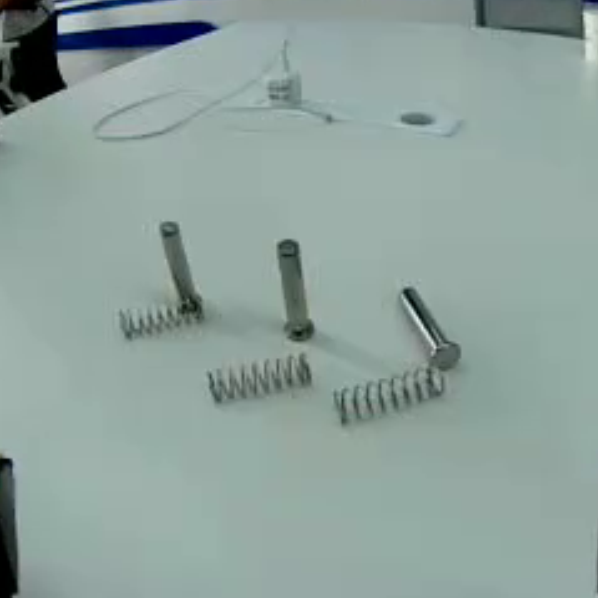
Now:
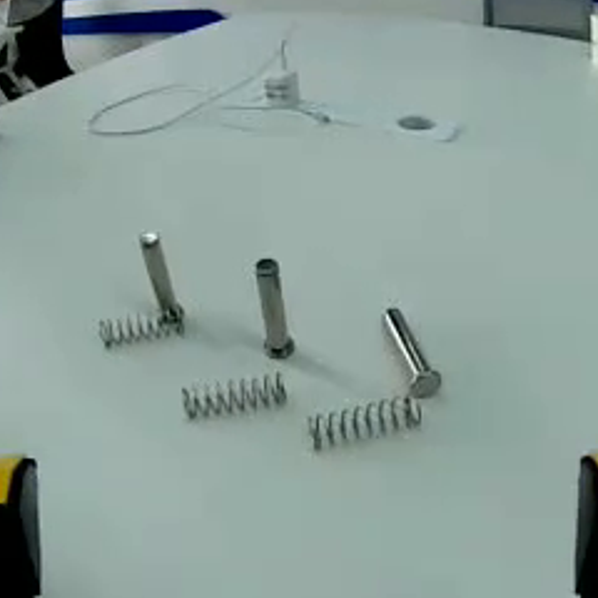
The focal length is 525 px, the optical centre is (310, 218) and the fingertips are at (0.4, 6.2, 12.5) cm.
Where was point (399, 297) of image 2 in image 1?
[414, 279]
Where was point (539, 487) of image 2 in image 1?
[560, 454]
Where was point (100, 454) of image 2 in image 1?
[117, 442]
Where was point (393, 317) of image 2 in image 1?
[409, 296]
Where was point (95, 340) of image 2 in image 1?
[115, 330]
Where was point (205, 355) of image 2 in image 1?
[225, 340]
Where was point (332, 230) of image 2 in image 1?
[342, 217]
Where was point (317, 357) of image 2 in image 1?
[337, 338]
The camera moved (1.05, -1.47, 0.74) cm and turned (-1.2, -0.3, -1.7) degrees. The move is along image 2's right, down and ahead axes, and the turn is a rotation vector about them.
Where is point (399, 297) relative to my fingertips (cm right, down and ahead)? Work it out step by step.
In image 1: (414, 279)
Lens distortion: small
Without the rotation = (414, 279) rotated by (1.2, 0.3, 1.7) degrees = (415, 271)
Parallax in y = 271 - 297 = -26 px
Pixels from centre = 271 - 218 = 53 px
Depth = (focal length * move down - pixels from centre * move ahead) / parallax = (525 * (-1.47) - 53 * 0.74) / (-26) = (-771.75 - 39.22) / (-26) = -810.97 / (-26) = 31.2 cm
Right of the camera: about 5.4 cm
Down from the camera: about 4.8 cm
Offset = (right, down, depth) - fingertips = (5.4, 4.8, 31.2) - (0.4, 6.2, 12.5) = (5.0, -1.4, 18.7) cm
Between the fingers? no
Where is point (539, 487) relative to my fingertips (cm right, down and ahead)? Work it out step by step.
In image 1: (560, 454)
Lens distortion: too large to triangulate
Depth by eye: about 19.2 cm
Right of the camera: about 10.0 cm
Down from the camera: about 11.8 cm
Offset = (right, down, depth) - fingertips = (10.0, 11.8, 19.2) - (0.4, 6.2, 12.5) = (9.6, 5.6, 6.7) cm
Between the fingers? no
